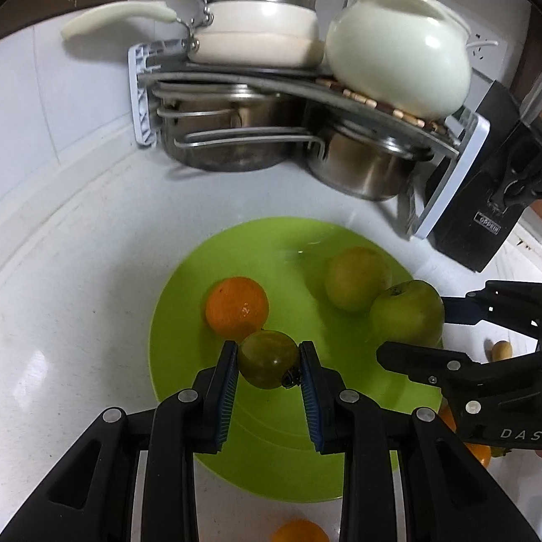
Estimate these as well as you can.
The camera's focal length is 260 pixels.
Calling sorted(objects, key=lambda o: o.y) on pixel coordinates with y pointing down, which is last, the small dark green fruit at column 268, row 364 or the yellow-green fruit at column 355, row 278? The small dark green fruit.
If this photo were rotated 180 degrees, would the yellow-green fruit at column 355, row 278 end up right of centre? No.
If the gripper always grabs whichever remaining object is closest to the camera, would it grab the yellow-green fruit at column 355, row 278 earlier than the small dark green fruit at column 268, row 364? No.
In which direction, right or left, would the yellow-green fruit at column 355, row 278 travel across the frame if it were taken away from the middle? Right.
